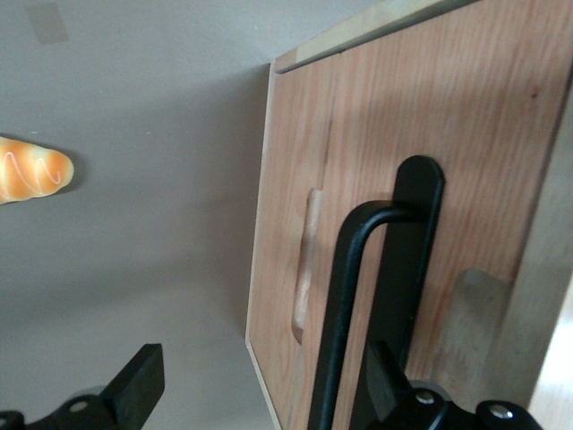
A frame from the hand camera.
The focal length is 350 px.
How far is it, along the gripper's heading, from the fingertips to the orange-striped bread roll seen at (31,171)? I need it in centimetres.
14.7 cm
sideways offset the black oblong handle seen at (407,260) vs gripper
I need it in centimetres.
Right 6.3 cm
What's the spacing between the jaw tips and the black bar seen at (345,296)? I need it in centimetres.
4.5 cm
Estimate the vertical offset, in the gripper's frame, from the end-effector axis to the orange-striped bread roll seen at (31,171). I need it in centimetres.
Up 7.1 cm
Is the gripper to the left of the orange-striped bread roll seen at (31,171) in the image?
No
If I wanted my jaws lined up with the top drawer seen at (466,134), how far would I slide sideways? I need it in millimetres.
Right 77 mm
